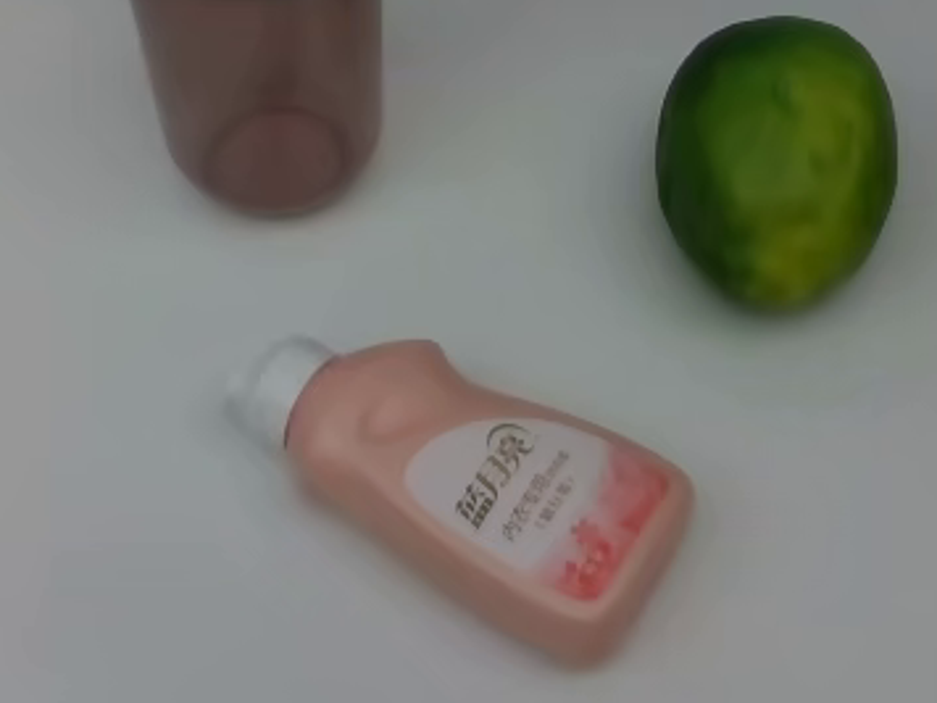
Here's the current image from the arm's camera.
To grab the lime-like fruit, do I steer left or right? right
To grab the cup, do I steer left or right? left
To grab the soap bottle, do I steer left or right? right
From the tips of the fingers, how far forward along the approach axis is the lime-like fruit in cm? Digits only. 28.3
